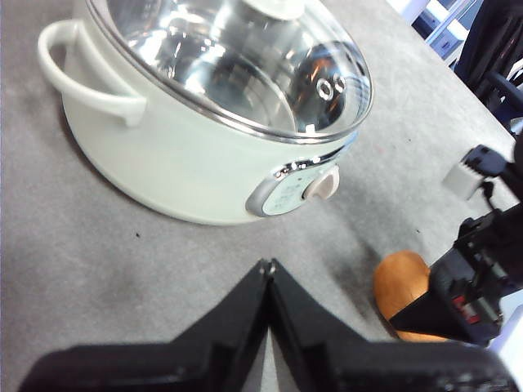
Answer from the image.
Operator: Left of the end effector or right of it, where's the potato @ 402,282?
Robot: Aligning the TCP with the potato @ 402,282 requires a shift to the right.
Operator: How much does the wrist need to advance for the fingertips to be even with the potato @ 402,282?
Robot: The fingertips would draw level with the potato @ 402,282 after a forward move of 197 millimeters.
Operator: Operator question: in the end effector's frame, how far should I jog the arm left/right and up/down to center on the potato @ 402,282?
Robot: To line the gripper up with the potato @ 402,282 in its own frame, it should move 127 millimeters to the right and 129 millimeters down.
